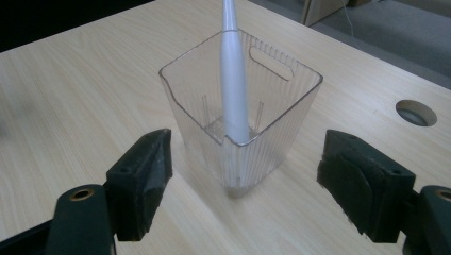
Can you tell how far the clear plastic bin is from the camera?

~22.0 centimetres

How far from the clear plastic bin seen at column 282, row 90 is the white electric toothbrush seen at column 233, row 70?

~5.1 centimetres

